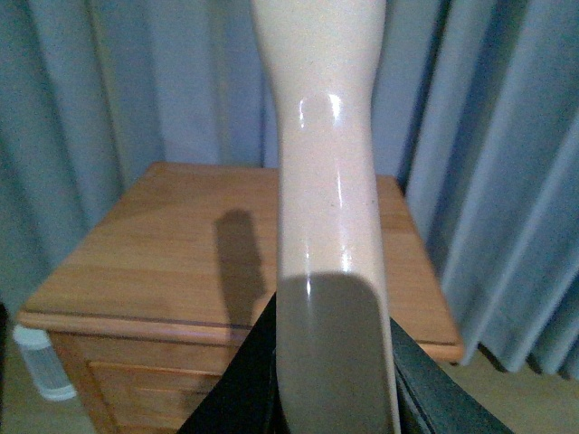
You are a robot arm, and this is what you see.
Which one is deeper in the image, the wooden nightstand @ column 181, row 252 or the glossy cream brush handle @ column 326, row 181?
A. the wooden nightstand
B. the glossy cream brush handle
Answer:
A
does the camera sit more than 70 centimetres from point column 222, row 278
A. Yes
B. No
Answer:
B
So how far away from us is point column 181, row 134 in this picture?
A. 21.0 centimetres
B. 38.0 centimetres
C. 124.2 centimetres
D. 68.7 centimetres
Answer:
D
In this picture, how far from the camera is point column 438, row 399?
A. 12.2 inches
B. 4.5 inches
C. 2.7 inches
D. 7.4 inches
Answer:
C
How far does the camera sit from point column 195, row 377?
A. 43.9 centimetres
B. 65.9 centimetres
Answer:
A
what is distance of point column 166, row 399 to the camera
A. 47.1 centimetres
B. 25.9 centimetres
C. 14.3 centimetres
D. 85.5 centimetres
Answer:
A
